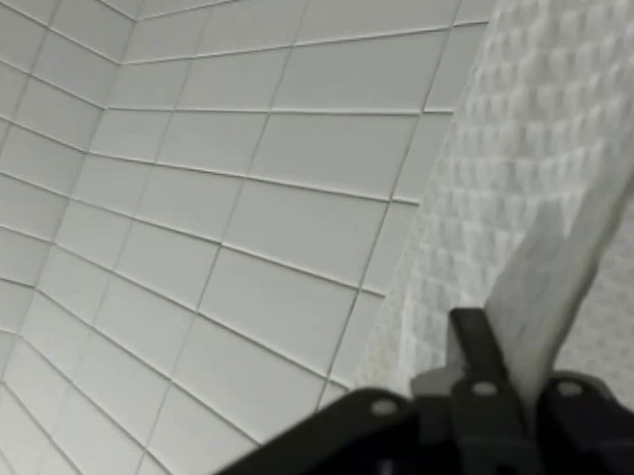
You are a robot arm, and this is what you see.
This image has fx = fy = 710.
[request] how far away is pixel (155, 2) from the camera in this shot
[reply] Depth: 108.6cm.
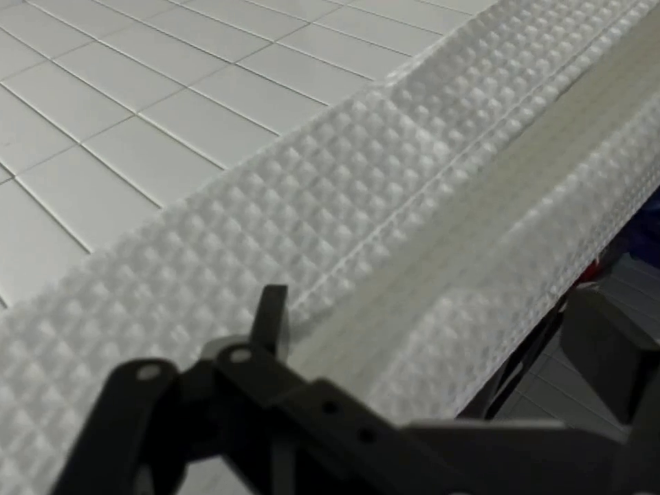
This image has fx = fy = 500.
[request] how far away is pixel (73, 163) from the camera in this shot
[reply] Depth: 54.2cm.
